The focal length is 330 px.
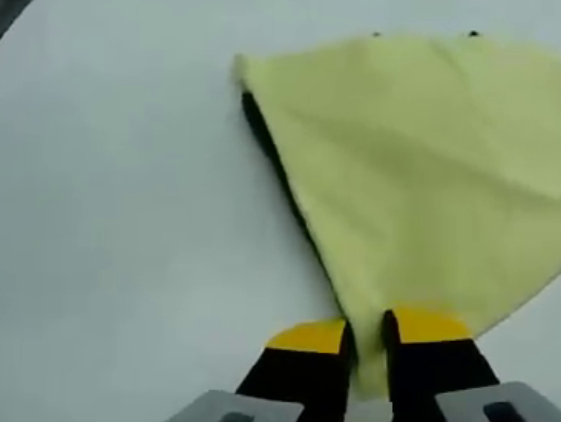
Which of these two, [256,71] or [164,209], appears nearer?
[164,209]

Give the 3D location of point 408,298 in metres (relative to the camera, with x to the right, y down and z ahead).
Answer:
(0.051, 0.038, 0.124)

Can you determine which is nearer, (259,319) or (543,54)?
(259,319)

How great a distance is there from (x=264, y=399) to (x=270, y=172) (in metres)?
0.12

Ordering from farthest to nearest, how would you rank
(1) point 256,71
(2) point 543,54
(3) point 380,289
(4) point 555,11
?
(4) point 555,11 > (2) point 543,54 > (1) point 256,71 > (3) point 380,289

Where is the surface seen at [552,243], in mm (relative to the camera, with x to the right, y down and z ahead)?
(146, 24, 132)

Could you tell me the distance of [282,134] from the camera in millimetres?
168

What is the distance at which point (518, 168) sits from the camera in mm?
152

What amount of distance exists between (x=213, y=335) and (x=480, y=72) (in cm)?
25.0

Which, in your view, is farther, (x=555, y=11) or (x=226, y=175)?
(x=555, y=11)

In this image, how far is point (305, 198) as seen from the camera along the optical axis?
150 millimetres

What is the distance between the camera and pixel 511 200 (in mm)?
143

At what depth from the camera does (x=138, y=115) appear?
0.627ft

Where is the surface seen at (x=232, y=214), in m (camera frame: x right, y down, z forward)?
(-0.023, 0.002, 0.156)

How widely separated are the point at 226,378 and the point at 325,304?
0.173ft

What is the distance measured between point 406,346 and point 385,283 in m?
0.04

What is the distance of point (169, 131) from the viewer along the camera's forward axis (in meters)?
0.18

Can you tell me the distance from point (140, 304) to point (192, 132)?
0.330 ft

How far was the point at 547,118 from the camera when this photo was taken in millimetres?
177

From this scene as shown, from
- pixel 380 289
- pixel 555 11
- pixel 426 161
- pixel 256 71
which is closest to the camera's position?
pixel 380 289

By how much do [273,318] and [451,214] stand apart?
0.10 m

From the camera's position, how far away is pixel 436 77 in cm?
19.4

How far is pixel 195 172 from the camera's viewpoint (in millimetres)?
168
